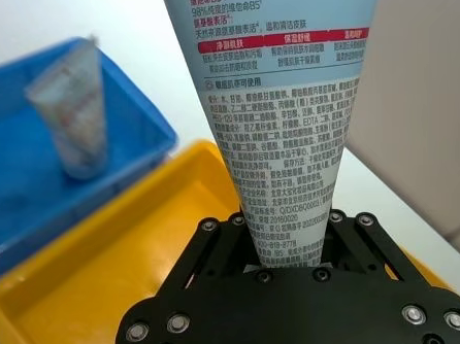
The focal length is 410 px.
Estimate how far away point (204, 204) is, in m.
0.446
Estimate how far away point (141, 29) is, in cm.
56.7
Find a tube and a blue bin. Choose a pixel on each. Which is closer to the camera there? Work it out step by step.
Tube: pixel (66, 94), depth ≈ 29.9 cm
Blue bin: pixel (9, 199), depth ≈ 39.9 cm
Depths: 29.9 < 39.9
Closer to the camera: tube
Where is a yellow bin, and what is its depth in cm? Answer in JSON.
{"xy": [53, 312], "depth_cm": 35.6}
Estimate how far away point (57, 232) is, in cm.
36.0
